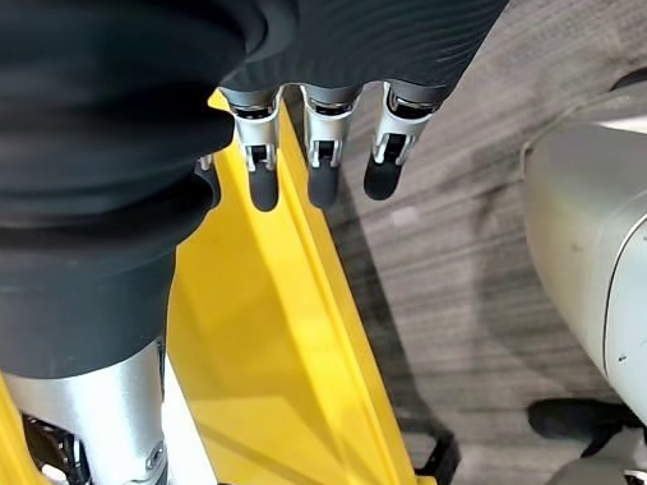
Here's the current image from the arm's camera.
I'm trying to figure out how much farther back point (580, 230) is than point (130, 176). Any idea? Answer in centimeters.
13.0
Of point (586, 212) and point (431, 36), which has the smaller depth?
point (431, 36)
Give the depth of point (569, 387) relative to the camera. Answer in centimeters.
54.5
